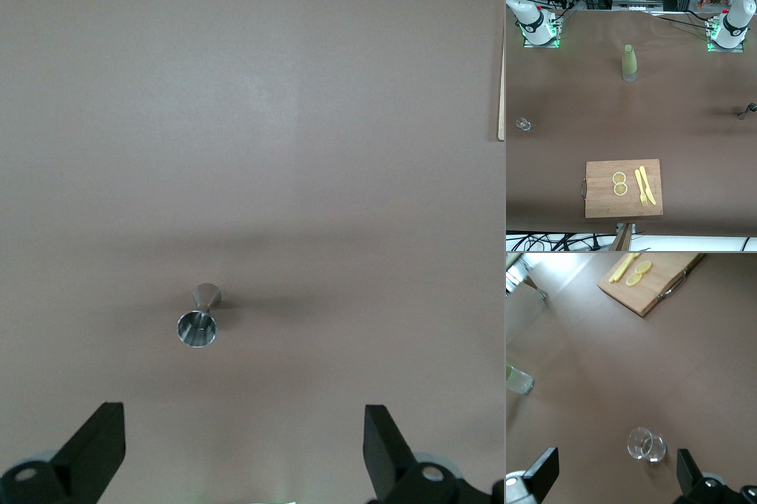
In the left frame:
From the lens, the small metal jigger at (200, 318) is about 0.493 m away.
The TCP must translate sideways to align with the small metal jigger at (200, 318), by 0.078 m left.
